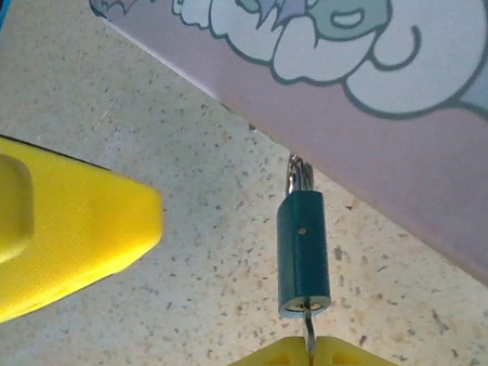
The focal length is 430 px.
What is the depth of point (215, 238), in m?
0.186
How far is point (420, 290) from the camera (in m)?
0.126
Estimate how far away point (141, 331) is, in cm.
20.8
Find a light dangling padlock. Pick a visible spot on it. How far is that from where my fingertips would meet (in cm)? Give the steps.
Where the fingertips would meet: pixel (311, 360), depth ≈ 9.3 cm
Light dangling padlock: pixel (304, 252), depth ≈ 9.0 cm
Forward = object depth − fingertip depth = 9.0 − 9.3 = -0.3 cm
Right of the fingertips ≈ -0.2 cm
Down from the fingertips ≈ -2.4 cm
Straight-line distance = √(forward² + right² + down²) = √((-0.3)² + (-0.2)² + (-2.4)²) = 2.4 cm
